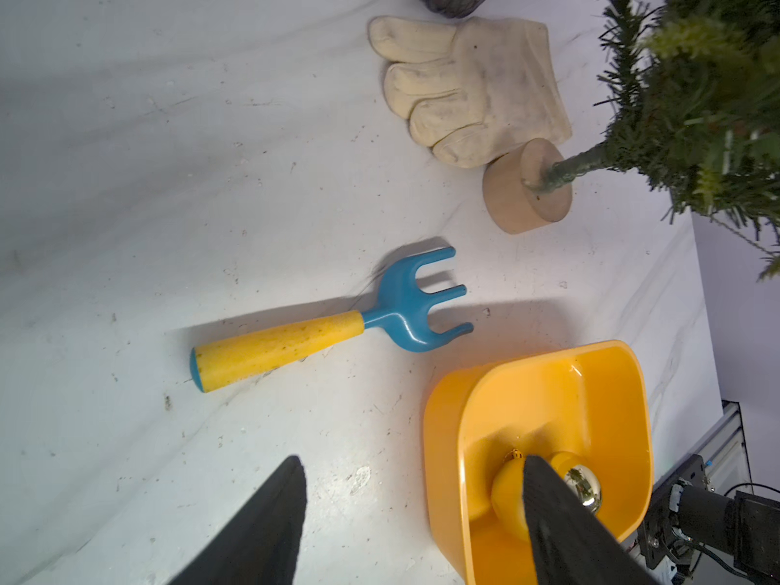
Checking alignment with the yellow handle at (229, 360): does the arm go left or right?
Left
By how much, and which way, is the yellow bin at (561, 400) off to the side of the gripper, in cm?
15.7 cm right
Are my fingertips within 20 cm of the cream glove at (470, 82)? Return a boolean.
False
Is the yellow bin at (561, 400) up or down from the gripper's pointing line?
Down
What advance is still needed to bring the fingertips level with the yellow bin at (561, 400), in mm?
212 mm
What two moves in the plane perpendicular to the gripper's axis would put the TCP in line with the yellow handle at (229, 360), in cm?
10.9 cm left, then 3.1 cm down
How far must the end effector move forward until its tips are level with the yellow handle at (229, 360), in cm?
8.7 cm
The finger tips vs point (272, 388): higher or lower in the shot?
Lower
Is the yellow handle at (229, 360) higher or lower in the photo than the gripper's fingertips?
Higher
